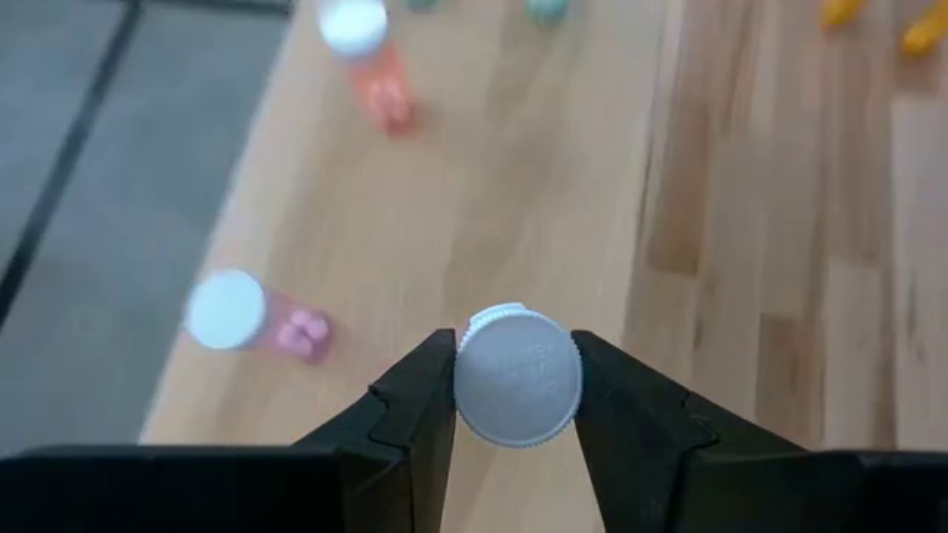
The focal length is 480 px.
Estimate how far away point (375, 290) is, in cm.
21.6
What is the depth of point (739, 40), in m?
0.396
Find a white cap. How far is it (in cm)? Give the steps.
Pixel: (519, 364)
Opposite edges: (518, 304), (518, 446)
Size in the image = 446 − 304 = 142 px
Physical size ≈ 2.6 cm
Distance = focal length × physical size / size in the image = 480 × 2.6 / 142 = 8.8 cm
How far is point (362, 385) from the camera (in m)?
0.206
